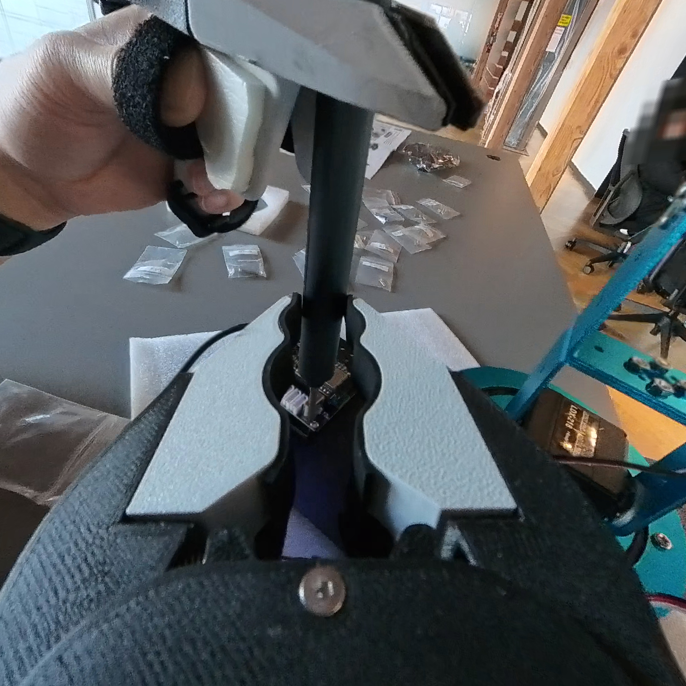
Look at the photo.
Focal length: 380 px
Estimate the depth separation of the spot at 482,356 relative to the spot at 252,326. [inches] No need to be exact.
I'd say 10 inches.
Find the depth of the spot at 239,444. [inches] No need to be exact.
The depth is 3 inches.
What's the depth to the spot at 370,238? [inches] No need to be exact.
Around 19 inches.
